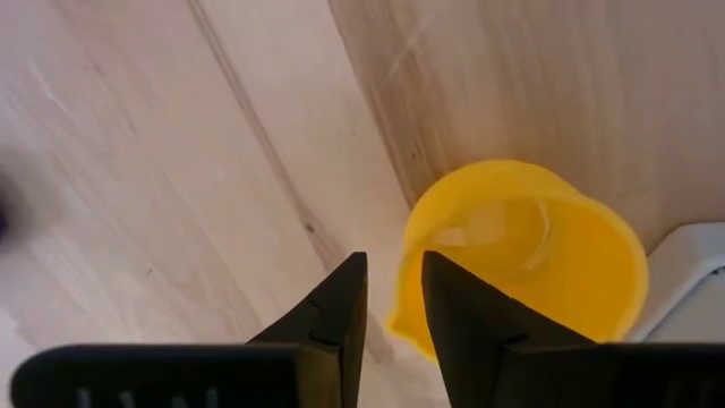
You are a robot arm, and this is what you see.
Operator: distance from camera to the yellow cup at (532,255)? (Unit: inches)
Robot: 5.6
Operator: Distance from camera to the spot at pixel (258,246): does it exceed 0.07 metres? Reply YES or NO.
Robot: YES.
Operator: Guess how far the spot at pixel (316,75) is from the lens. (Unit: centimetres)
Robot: 14.0
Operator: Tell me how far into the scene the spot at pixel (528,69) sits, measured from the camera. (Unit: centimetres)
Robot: 13.3
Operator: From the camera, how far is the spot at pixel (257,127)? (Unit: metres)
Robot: 0.150
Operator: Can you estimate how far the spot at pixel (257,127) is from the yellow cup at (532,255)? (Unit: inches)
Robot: 4.7
